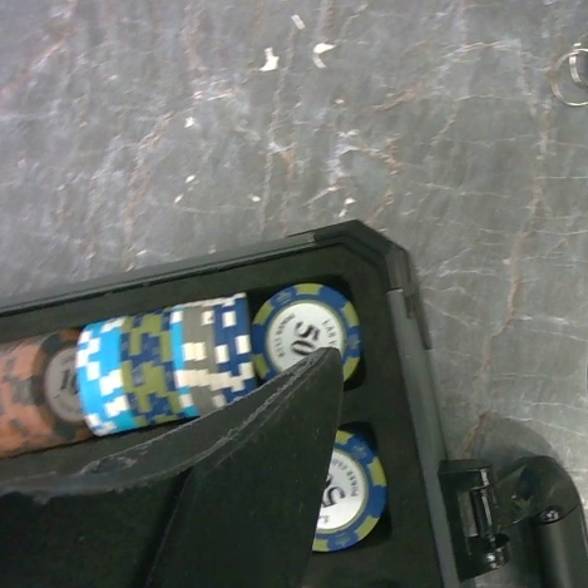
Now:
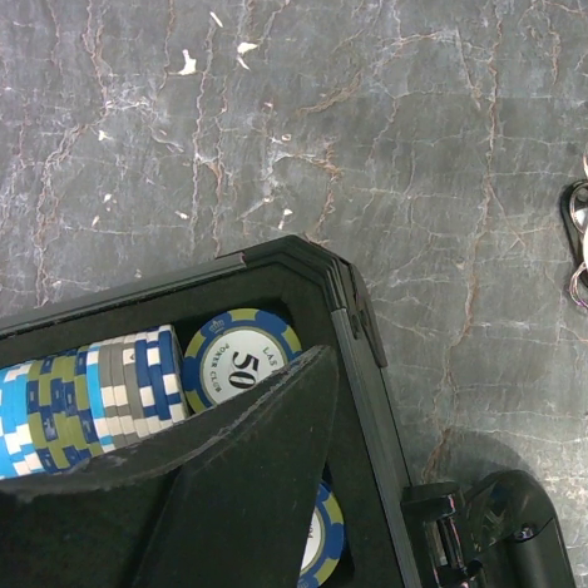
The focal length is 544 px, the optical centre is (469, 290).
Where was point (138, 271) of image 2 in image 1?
[212, 246]
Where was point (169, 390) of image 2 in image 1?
[241, 350]
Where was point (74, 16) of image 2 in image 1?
[174, 15]
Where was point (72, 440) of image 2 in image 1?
[155, 387]
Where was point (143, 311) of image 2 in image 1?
[220, 280]
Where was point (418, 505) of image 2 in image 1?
[453, 476]
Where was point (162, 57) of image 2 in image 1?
[247, 54]
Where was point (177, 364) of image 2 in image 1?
[248, 328]
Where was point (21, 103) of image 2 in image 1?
[124, 90]
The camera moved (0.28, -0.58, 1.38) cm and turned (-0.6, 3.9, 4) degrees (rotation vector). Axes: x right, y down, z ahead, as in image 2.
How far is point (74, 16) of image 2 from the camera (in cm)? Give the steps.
In image 1: (174, 15)
Lens distortion: small
Corrected for the turn = (174, 15) rotated by (0.6, -3.9, -4) degrees = (102, 20)
Disparity in x = 102 - 74 = 28 px
Pixels from centre = 102 - 469 = -367 px
Depth = (focal length × move right - pixels from centre × move ahead) / disparity = (544 × 0.28 - (-367) × 1.38) / 28 = (152.32 - (-506.46)) / 28 = 658.78 / 28 = 23.5 cm
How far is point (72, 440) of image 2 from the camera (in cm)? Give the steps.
In image 1: (155, 387)
Lens distortion: too large to triangulate
Depth by eye ≈ 15.3 cm
